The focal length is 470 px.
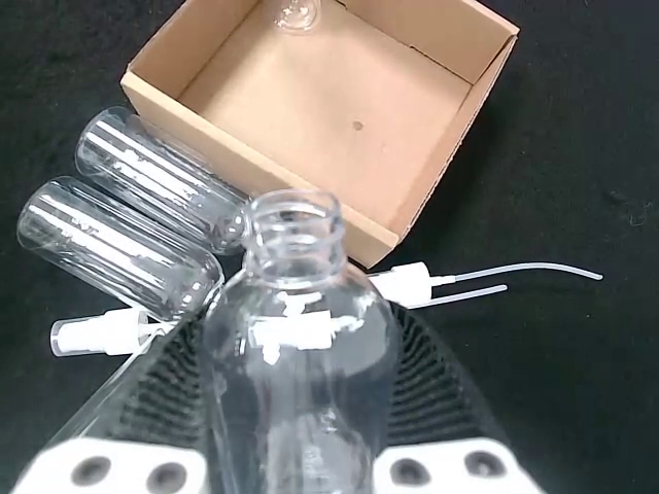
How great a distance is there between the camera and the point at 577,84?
315 millimetres

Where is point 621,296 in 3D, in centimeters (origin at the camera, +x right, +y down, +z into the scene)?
(17.7, 3.2, 28.0)

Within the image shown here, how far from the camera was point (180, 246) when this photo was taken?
9.61 inches

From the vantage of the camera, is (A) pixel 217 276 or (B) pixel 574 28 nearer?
(A) pixel 217 276

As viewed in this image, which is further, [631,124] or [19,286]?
[631,124]

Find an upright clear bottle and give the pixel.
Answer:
(297, 278)

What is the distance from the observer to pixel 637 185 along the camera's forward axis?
0.300m

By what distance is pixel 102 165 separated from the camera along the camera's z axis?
0.244 metres

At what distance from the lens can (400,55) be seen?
302 mm

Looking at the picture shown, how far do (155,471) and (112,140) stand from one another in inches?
8.32

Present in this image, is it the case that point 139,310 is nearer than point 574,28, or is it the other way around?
point 139,310

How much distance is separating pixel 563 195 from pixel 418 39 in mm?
132

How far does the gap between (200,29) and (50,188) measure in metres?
0.117

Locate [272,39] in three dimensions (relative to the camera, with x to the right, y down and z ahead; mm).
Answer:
(-32, -128, 295)

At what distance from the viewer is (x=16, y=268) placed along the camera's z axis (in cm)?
24.5

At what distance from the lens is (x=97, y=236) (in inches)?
9.52

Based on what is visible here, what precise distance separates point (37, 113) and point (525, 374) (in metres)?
0.311

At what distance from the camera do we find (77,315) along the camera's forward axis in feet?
0.797
